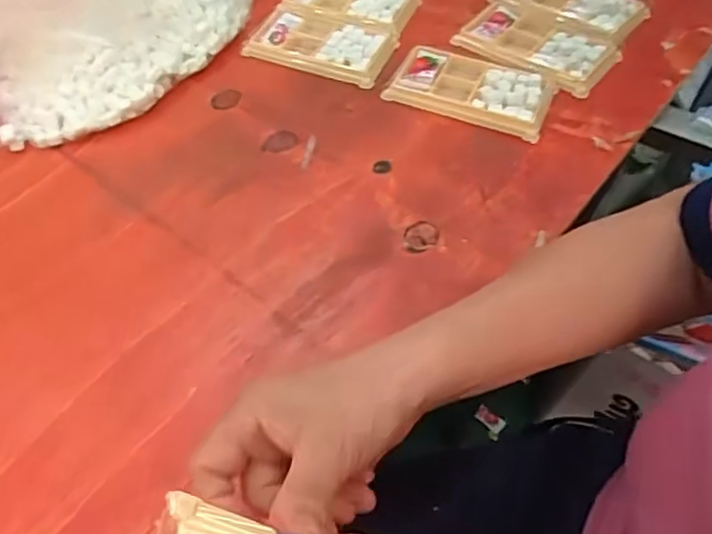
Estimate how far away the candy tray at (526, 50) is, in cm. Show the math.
Edge pixels: (474, 17), (605, 73)
True size ≈ 13.5 cm
Size in the image = √((605 - 474)² + (73 - 17)²) = 142 px
Focal length ≈ 600 px
Distance from the camera = focal length · true size / size in the image = 600 · 13.5 / 142 = 57.0 cm
